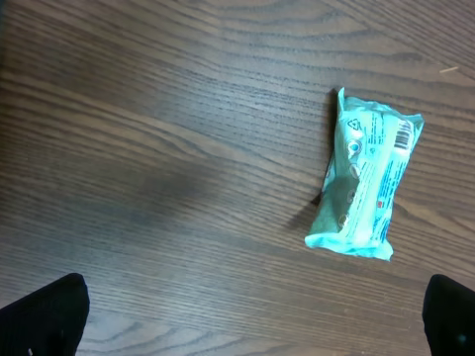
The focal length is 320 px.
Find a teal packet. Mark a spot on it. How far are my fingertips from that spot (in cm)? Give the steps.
Where the fingertips would meet: pixel (247, 292), depth ≈ 9.5 cm
Teal packet: pixel (378, 133), depth ≈ 24.0 cm
Forward = object depth - fingertip depth = 24.0 - 9.5 = 14.5 cm
Right of the fingertips ≈ 9.7 cm
Down from the fingertips ≈ -6.8 cm
Straight-line distance = √(forward² + right² + down²) = √(14.5² + 9.7² + (-6.8)²) = 18.7 cm
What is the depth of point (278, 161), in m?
0.26
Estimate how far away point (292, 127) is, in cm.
25.4
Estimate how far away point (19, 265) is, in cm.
23.0
